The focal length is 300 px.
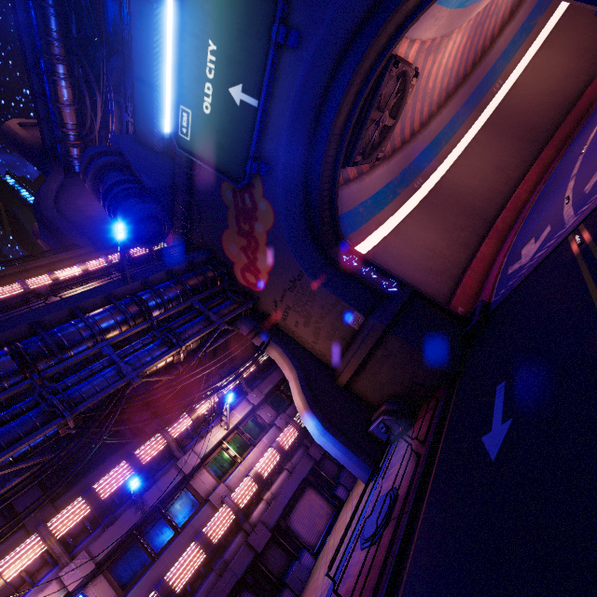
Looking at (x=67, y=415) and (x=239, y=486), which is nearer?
(x=67, y=415)

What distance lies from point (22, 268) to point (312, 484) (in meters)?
25.8

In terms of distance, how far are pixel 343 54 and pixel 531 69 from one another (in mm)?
32842

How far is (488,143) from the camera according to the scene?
3084cm

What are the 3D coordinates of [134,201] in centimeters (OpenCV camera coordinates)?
(-919, -547, 1675)

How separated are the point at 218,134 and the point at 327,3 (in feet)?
22.7

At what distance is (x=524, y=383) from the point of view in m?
7.90

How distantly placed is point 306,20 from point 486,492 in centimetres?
1579

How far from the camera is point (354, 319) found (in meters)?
15.5

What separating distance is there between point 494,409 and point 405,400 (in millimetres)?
3918

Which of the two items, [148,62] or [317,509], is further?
[148,62]

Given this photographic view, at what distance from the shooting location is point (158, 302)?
1584cm

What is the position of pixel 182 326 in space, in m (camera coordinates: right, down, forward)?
(-6.60, 1.56, 16.95)

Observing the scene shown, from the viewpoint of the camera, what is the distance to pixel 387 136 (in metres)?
20.8

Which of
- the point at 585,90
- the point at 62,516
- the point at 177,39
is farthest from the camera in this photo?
the point at 585,90

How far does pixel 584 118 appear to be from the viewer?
28781mm

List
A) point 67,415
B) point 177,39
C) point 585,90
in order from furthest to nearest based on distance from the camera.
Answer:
point 585,90 > point 177,39 > point 67,415

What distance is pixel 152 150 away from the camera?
20984 mm

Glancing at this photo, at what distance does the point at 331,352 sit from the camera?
57.0 feet

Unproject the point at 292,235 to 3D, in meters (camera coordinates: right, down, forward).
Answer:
(-0.33, -3.42, 16.23)

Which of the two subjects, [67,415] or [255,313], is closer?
[67,415]

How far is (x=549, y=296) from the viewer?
32.9ft

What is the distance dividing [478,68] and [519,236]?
20.9 m
